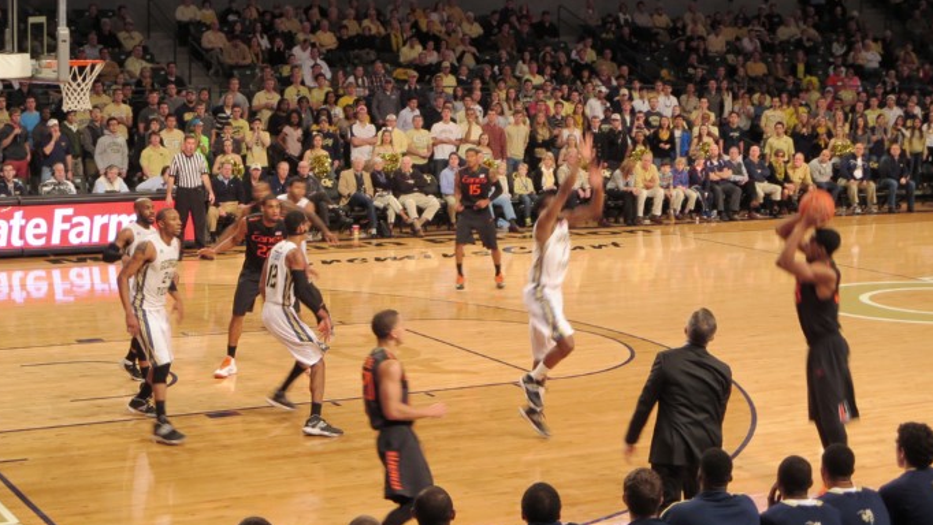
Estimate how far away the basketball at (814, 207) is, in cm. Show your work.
Endpoints: (815, 187), (815, 226)
Real size ≈ 22.0 cm
Size in pixels = 226 - 187 = 39 px
Focal length ≈ 1420 px
Depth = focal length * real size / size in pixels = 1420 * 22.0 / 39 = 801.0 cm
